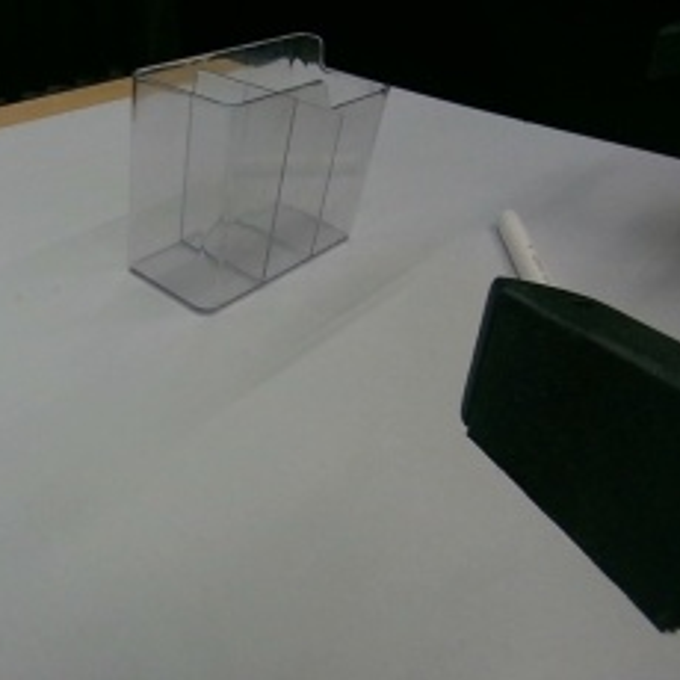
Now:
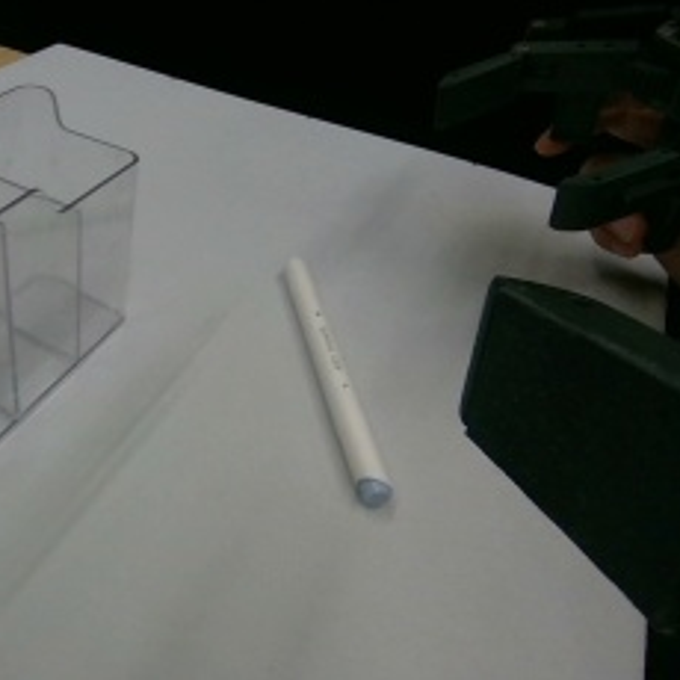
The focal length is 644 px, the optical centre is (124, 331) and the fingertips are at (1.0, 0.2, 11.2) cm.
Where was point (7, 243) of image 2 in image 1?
[295, 115]
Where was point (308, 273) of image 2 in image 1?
[521, 220]
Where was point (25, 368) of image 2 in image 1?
[272, 251]
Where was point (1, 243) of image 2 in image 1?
[291, 114]
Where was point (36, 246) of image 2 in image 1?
[310, 131]
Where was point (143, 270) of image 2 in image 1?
[364, 212]
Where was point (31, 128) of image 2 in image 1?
[299, 66]
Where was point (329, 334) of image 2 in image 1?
[540, 261]
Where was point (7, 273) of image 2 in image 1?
[288, 142]
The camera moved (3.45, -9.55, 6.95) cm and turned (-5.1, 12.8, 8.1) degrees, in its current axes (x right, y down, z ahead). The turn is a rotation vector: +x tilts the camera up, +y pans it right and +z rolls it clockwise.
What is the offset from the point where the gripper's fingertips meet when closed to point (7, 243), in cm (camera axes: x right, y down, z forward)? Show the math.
Same point in image 1: (295, 115)
Lens distortion: small
With the camera's turn undone = (295, 115) rotated by (5.1, -12.8, -8.1) degrees = (115, 44)
Disparity in y = 44 - 243 = -199 px
Pixels from centre = 44 - 331 = -287 px
Depth = (focal length · move down - pixels from centre · move ahead) / disparity = (644 · (-9.55) - (-287) · 6.95) / (-199) = (-6150.2 - (-1994.65)) / (-199) = -4155.55 / (-199) = 20.9 cm
Right of the camera = (x - centre x) · depth / focal length = (7 - 124) · 20.9 / 644 = -3.8 cm
Down from the camera = (y - centre y) · depth / focal length = (243 - 331) · 20.9 / 644 = -2.9 cm
Offset = (right, down, depth) - fingertips = (-3.8, -2.9, 20.9) - (1.0, 0.2, 11.2) = (-4.8, -3.1, 9.7) cm
Between the fingers? no
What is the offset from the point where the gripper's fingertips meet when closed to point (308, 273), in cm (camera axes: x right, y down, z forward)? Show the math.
Same point in image 1: (521, 220)
Lens distortion: small
With the camera's turn undone = (521, 220) rotated by (5.1, -12.8, -8.1) degrees = (329, 133)
Disparity in y = 133 - 273 = -140 px
Pixels from centre = 133 - 331 = -198 px
Depth = (focal length · move down - pixels from centre · move ahead) / disparity = (644 · (-9.55) - (-198) · 6.95) / (-140) = (-6150.2 - (-1376.1)) / (-140) = -4774.1 / (-140) = 34.1 cm
Right of the camera = (x - centre x) · depth / focal length = (308 - 124) · 34.1 / 644 = 9.7 cm
Down from the camera = (y - centre y) · depth / focal length = (273 - 331) · 34.1 / 644 = -3.1 cm
Offset = (right, down, depth) - fingertips = (9.7, -3.1, 34.1) - (1.0, 0.2, 11.2) = (8.7, -3.3, 22.9) cm
Between the fingers? no
